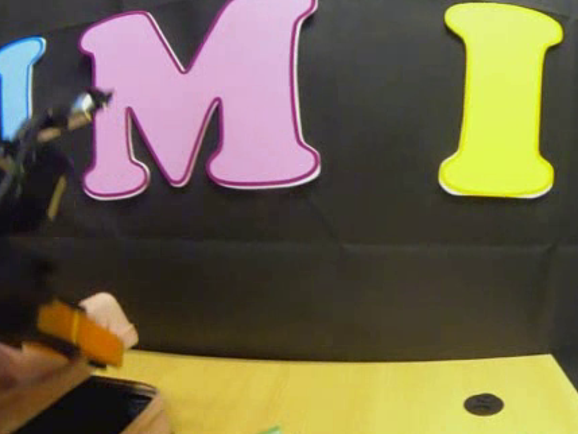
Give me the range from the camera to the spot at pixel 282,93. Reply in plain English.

It's roughly 54.3 cm from the lens.

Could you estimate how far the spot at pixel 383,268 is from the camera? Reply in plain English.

Looks like 58.7 cm.

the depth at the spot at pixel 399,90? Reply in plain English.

Roughly 52.1 cm.

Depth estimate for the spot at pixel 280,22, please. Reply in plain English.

Close to 52.2 cm.

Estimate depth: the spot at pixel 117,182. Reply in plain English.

Roughly 61.5 cm from the viewpoint.

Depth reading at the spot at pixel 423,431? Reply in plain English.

I'd estimate 44.8 cm.

